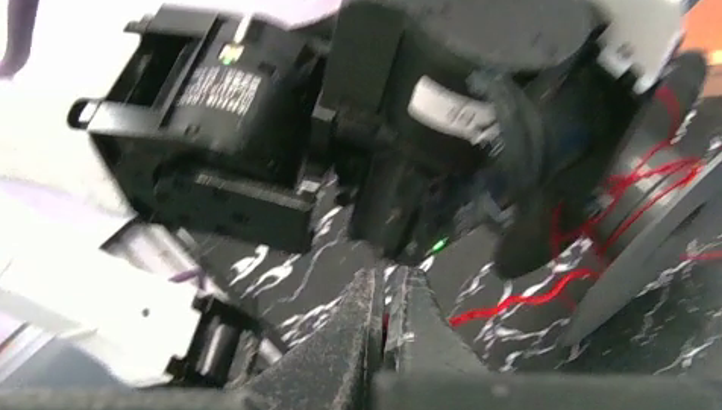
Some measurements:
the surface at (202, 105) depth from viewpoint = 21.8 cm
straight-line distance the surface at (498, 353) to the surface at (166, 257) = 38.9 cm
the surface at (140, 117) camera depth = 22.2 cm
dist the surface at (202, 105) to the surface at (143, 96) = 3.0 cm
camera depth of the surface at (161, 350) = 43.5 cm
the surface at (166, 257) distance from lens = 73.3 cm
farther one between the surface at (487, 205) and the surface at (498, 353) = the surface at (498, 353)
